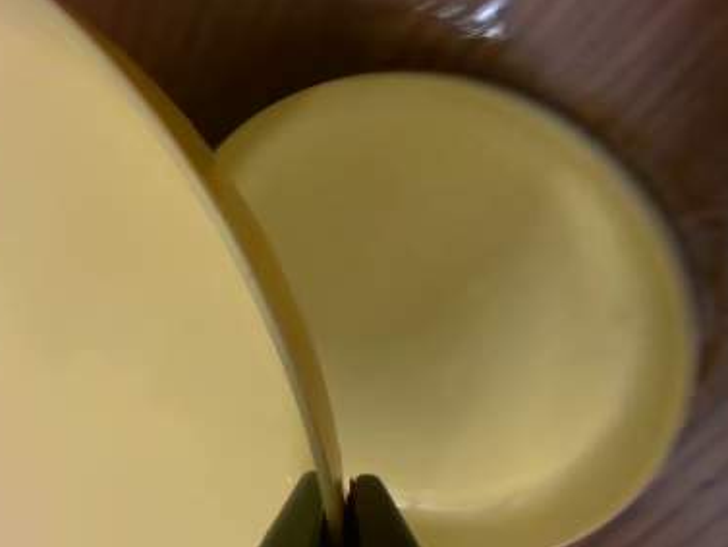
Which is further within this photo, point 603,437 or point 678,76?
point 603,437

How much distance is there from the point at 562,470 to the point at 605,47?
15.0 cm

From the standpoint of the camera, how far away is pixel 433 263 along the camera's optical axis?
227 mm

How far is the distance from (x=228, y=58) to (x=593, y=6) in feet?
0.408

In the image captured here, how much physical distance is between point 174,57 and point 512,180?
0.134 m

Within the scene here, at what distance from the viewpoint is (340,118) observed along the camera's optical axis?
0.212 metres

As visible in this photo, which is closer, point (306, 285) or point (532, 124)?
point (532, 124)

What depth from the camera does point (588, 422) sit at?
0.750 ft

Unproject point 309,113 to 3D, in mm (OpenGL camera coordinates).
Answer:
(-18, 54, -212)

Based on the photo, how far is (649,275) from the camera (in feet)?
0.676

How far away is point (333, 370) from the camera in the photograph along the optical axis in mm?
257

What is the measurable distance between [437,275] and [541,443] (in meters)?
0.076

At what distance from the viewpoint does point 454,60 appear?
0.669 ft

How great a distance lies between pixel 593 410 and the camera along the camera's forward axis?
226mm

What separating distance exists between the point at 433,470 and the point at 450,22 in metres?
0.170

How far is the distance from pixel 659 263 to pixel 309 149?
121 millimetres

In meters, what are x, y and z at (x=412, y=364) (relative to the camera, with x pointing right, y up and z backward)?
(0.019, -0.035, -0.244)

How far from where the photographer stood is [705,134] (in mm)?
190

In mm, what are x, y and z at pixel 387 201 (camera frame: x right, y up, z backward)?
(8, 25, -225)

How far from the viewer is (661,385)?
21.6 centimetres

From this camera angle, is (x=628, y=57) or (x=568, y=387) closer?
(x=628, y=57)
